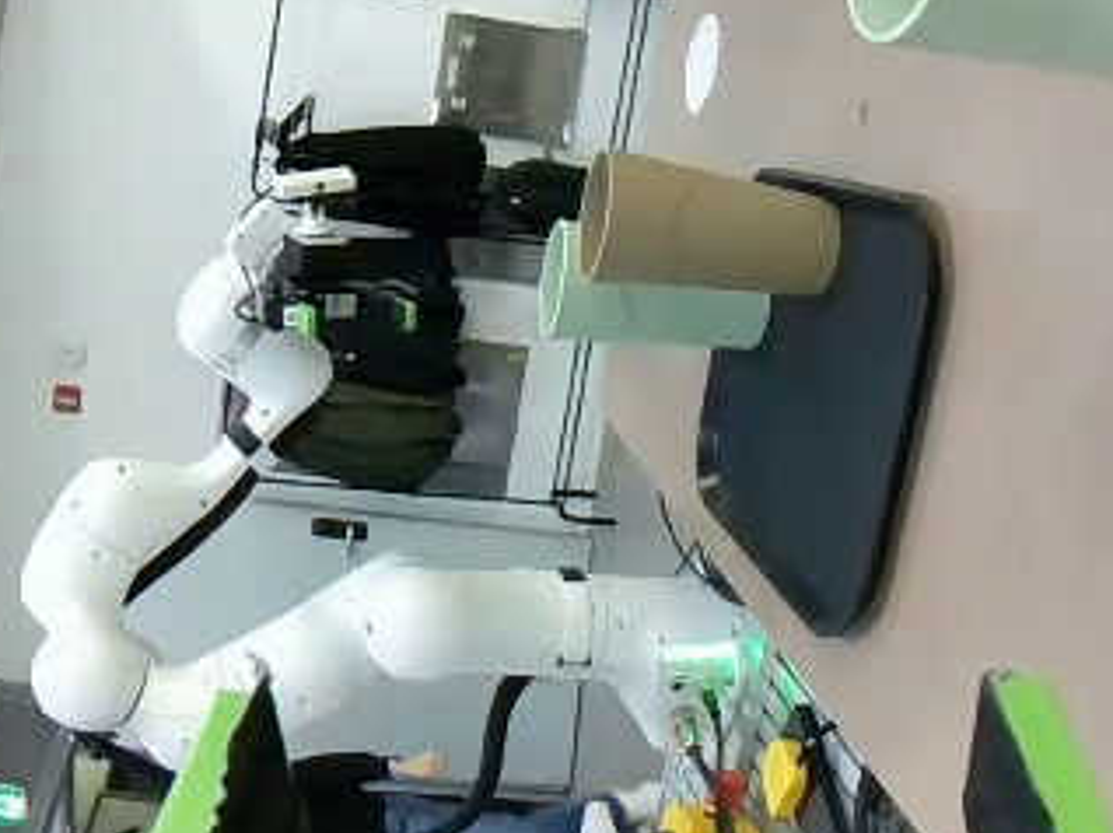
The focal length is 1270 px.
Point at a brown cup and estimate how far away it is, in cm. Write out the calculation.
Pixel: (666, 225)
Edges: (706, 286), (714, 174)
Apparent span = sqrt((714 - 706)**2 + (286 - 174)**2) = 112 px
Physical span ~ 7.0 cm
Depth = focal length * physical span / apparent span = 1270 * 7.0 / 112 = 79.4 cm
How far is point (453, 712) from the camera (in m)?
4.78
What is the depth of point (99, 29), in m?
4.23
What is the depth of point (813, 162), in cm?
87.2
